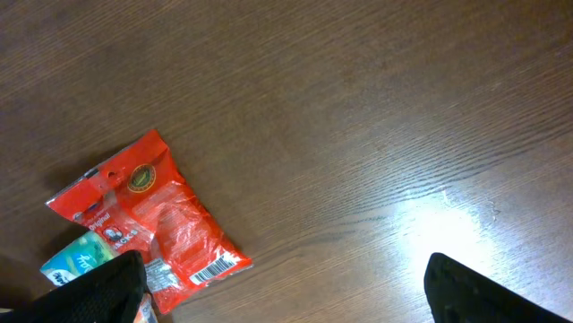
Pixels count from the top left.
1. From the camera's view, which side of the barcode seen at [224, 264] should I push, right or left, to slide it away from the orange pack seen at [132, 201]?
Left.
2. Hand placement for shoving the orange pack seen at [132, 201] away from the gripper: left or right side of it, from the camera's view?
Right.
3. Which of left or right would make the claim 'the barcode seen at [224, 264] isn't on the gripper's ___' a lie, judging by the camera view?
Left.
